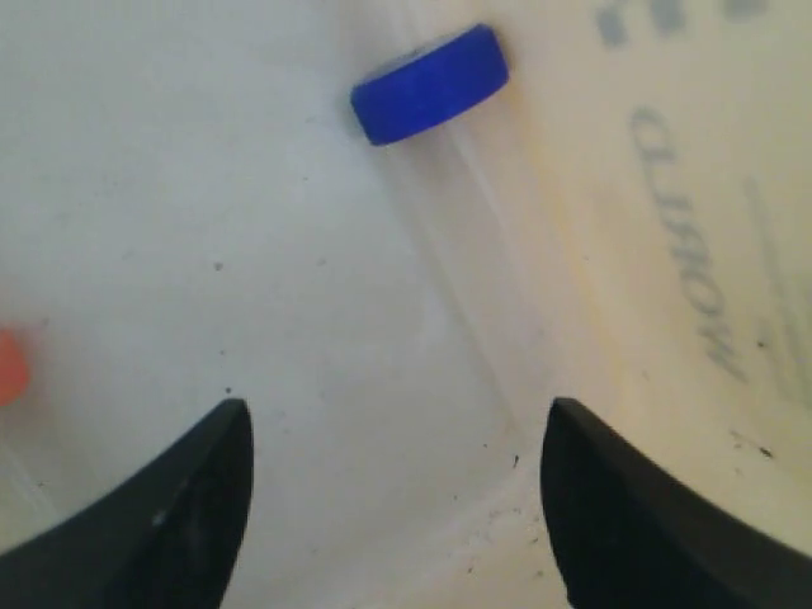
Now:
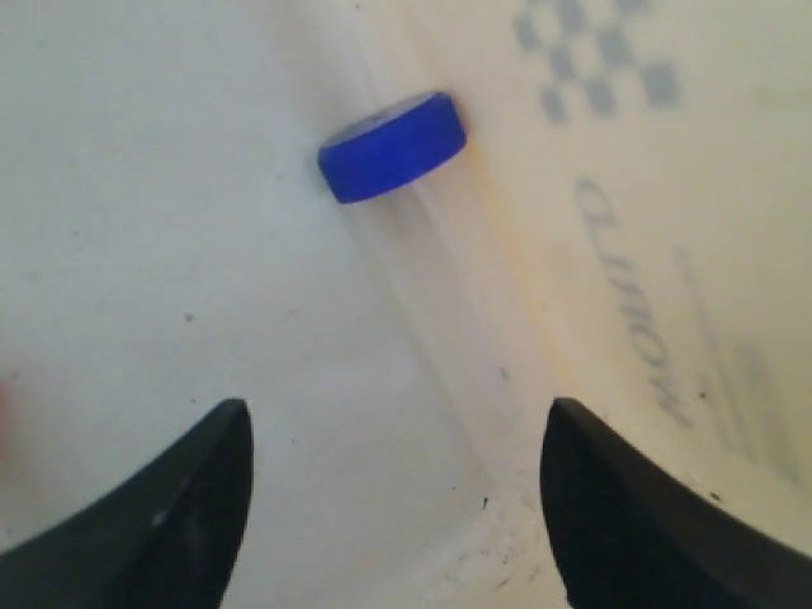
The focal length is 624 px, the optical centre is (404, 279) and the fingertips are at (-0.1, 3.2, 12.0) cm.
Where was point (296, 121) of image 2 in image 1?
[326, 59]
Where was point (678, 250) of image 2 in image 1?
[748, 183]
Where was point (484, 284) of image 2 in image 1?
[522, 234]
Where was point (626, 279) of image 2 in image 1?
[681, 220]
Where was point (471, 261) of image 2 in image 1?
[509, 209]
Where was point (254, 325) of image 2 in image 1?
[281, 278]
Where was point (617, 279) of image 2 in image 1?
[671, 221]
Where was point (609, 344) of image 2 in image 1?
[657, 296]
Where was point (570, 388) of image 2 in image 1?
[606, 348]
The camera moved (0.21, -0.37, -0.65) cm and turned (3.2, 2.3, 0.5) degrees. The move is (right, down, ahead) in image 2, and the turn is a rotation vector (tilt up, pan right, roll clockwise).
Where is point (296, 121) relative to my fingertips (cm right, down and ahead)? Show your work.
Match in image 1: (326, 59)
Lens distortion: small
With the camera's turn undone = (326, 59) rotated by (-3.2, -2.3, -0.5) degrees = (300, 97)
Shift in y = 97 − 121 = -24 px
Pixels from centre = 97 − 279 = -182 px
Depth = (focal length × move down − pixels from centre × move ahead) ÷ shift = (624 × (-0.37) − (-182) × (-0.65)) ÷ (-24) = (-230.88 − 118.3) ÷ (-24) = -349.18 ÷ (-24) = 14.5 cm
Right of the camera = (x − centre x) × depth ÷ focal length = (296 − 404) × 14.5 ÷ 624 = -2.5 cm
Down from the camera = (y − centre y) × depth ÷ focal length = (121 − 279) × 14.5 ÷ 624 = -3.7 cm
From the fingertips = (right, down, depth) − fingertips = (-2.5, -3.7, 14.5) − (-0.1, 3.2, 12.0) = (-2.4, -6.9, 2.5) cm
Between the fingers? no
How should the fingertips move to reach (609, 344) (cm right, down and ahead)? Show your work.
Match in image 1: (657, 296)
Lens distortion: small
With the camera's turn undone = (657, 296) rotated by (-3.2, -2.3, -0.5) degrees = (629, 328)
Shift in x = 629 − 609 = 20 px
Pixels from centre = 629 − 404 = 225 px
Depth = (focal length × move right − pixels from centre × move ahead) ÷ shift = (624 × 0.21 − 225 × (-0.65)) ÷ 20 = (131.04 − (-146.25)) ÷ 20 = 277.29 ÷ 20 = 13.9 cm
Right of the camera = (x − centre x) × depth ÷ focal length = (609 − 404) × 13.9 ÷ 624 = 4.6 cm
Down from the camera = (y − centre y) × depth ÷ focal length = (344 − 279) × 13.9 ÷ 624 = 1.4 cm
From the fingertips = (right, down, depth) − fingertips = (4.6, 1.4, 13.9) − (-0.1, 3.2, 12.0) = (4.7, -1.8, 1.9) cm
Between the fingers? no
